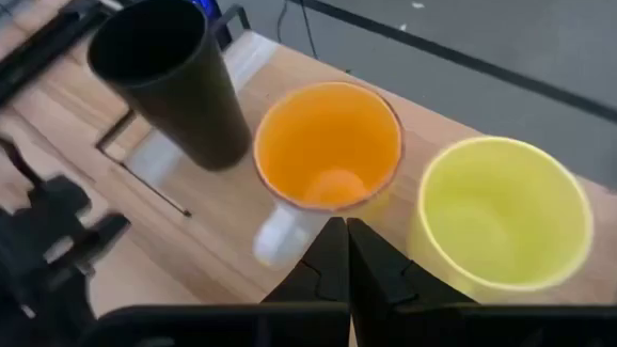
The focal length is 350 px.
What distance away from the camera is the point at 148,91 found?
202 millimetres

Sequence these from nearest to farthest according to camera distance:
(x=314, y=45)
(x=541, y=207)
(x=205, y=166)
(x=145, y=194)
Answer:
(x=541, y=207)
(x=205, y=166)
(x=145, y=194)
(x=314, y=45)

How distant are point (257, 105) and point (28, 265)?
216mm

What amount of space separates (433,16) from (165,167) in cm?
173.3

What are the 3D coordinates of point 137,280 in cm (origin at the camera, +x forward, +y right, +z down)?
(43.5, -21.3, 13.3)

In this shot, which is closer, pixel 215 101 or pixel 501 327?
pixel 501 327

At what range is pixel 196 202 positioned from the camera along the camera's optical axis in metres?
0.306

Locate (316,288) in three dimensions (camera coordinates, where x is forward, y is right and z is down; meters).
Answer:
(0.063, 0.002, 0.021)

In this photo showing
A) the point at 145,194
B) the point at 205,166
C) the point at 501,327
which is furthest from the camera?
the point at 145,194

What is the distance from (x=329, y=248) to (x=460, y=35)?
181.1 cm

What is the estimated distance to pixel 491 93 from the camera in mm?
1444

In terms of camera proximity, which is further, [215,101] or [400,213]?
[400,213]

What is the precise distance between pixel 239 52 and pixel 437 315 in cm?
37.8

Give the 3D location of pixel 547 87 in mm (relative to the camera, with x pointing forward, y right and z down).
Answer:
(1428, 1015, -367)

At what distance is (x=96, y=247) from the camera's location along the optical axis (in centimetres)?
27.6

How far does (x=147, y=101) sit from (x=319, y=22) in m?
1.717

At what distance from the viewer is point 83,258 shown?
0.868 ft

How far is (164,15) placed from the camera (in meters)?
0.235

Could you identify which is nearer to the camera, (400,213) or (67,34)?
(400,213)

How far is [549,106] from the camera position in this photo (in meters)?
1.389

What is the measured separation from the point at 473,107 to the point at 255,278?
1.317 meters

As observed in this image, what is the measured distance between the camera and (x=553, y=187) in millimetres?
187

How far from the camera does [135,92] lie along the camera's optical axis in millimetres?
203
